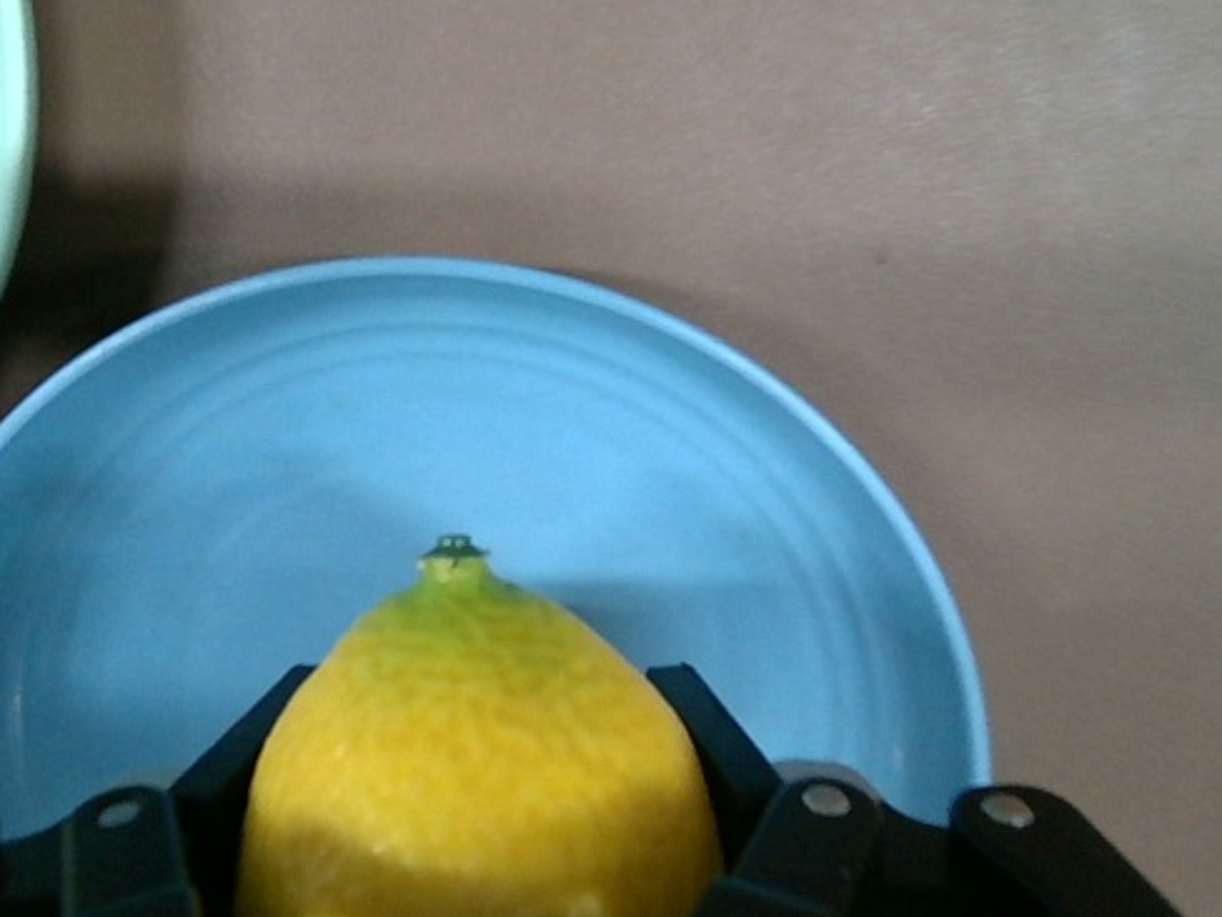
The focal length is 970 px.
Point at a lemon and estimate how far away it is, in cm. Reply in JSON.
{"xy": [479, 775], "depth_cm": 10.5}
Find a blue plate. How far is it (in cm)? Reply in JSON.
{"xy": [166, 534], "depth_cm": 18.2}
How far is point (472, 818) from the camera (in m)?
0.102
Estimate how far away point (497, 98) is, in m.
0.176
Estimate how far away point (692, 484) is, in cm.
17.6
